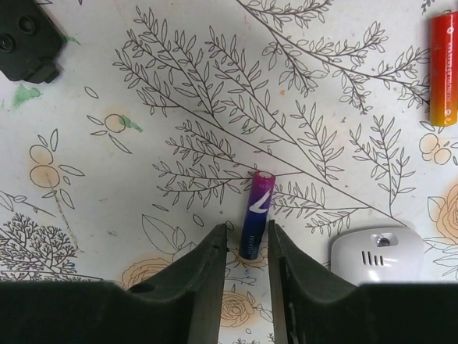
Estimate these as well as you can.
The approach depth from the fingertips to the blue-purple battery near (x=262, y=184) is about 10 mm.
